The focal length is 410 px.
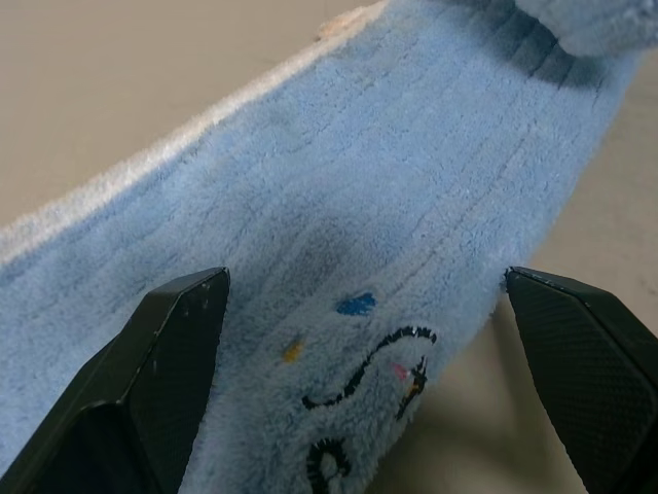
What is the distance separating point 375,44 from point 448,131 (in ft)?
0.135

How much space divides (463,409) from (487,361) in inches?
0.52

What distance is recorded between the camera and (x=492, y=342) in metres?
0.098

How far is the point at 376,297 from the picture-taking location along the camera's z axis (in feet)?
0.324

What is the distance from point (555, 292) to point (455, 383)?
0.096 ft

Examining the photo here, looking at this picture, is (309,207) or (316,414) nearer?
(316,414)

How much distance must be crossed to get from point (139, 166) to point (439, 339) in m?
0.091

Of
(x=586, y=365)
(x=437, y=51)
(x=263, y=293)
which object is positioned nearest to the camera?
(x=586, y=365)

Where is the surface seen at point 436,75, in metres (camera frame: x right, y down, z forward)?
(0.036, -0.058, 0.135)

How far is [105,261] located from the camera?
101 mm

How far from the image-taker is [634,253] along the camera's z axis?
4.48 inches

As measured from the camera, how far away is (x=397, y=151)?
122 mm

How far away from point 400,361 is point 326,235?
38mm

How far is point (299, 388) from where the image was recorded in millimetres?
85

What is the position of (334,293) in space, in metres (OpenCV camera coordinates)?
(0.001, 0.011, 0.101)

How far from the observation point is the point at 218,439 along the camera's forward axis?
81 millimetres

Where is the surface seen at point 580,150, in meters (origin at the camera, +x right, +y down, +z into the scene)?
(0.078, -0.030, 0.125)

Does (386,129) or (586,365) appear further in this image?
(386,129)

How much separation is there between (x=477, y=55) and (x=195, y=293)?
0.404 ft

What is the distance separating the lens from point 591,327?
0.230ft

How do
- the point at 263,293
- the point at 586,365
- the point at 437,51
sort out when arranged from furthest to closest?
the point at 437,51 → the point at 263,293 → the point at 586,365

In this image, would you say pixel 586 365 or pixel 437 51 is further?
pixel 437 51

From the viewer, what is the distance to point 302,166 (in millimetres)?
116
